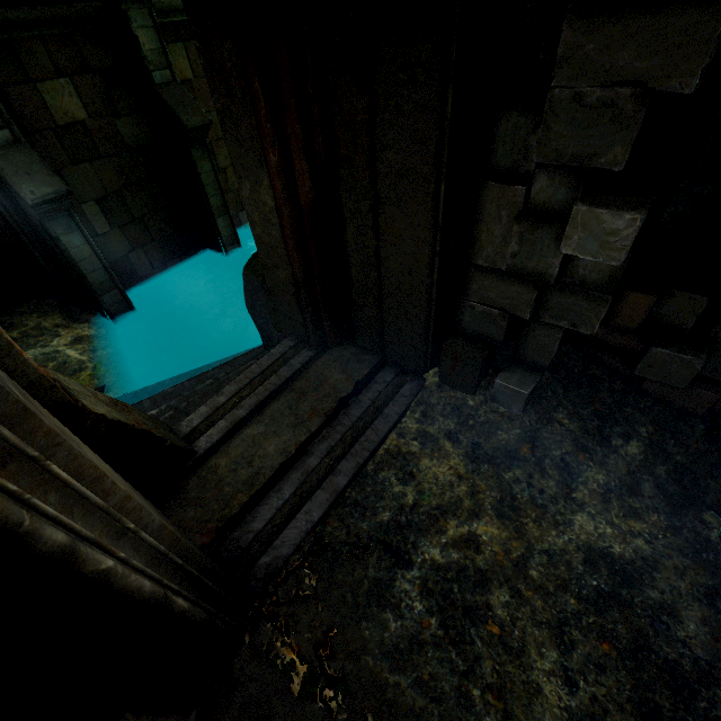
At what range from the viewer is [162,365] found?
7430 mm

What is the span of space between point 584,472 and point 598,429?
1.41ft

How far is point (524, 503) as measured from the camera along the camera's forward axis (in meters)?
2.87

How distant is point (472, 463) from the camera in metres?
3.16

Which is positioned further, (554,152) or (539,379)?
(539,379)

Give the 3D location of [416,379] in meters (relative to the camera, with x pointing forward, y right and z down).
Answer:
(3.81, 0.59, 0.20)

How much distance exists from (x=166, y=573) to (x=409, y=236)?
2627 millimetres

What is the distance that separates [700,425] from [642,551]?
1313 millimetres

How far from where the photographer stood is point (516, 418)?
10.8ft

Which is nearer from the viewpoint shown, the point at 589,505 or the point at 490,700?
the point at 490,700

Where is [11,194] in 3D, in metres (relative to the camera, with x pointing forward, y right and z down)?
(6.54, -6.32, -3.01)

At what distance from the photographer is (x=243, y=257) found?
34.6ft

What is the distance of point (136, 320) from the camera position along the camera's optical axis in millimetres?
8523

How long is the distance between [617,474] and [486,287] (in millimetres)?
1896

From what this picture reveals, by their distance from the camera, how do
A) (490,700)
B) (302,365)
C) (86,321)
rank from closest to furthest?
(490,700) < (302,365) < (86,321)

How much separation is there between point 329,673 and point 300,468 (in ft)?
4.62

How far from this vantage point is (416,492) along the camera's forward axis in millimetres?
3021

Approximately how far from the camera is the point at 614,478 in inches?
117

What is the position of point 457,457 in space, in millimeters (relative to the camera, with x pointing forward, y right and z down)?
(3215, 869, 869)

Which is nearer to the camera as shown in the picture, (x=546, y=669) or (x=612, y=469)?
(x=546, y=669)

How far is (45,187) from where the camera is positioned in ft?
20.5

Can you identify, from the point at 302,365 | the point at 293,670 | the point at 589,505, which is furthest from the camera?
the point at 302,365

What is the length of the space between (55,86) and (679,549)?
1110cm
